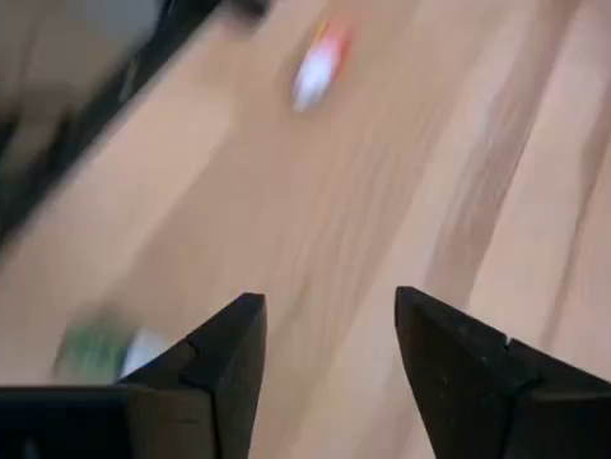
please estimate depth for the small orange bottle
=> 21.0 cm.
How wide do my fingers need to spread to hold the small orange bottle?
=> 1.9 cm.
